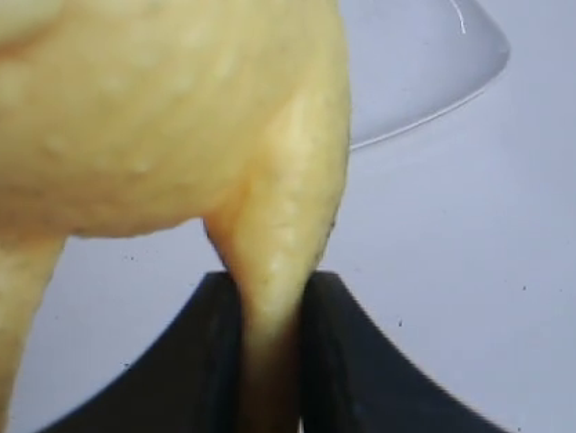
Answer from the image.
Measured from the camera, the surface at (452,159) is seventeen inches away.
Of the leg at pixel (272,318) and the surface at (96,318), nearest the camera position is the leg at pixel (272,318).
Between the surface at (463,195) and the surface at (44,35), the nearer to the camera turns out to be the surface at (44,35).
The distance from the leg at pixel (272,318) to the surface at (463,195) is thirteen inches.
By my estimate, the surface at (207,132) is four inches from the camera.
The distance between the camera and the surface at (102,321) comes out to fourteen inches.
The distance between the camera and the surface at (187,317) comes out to four inches.
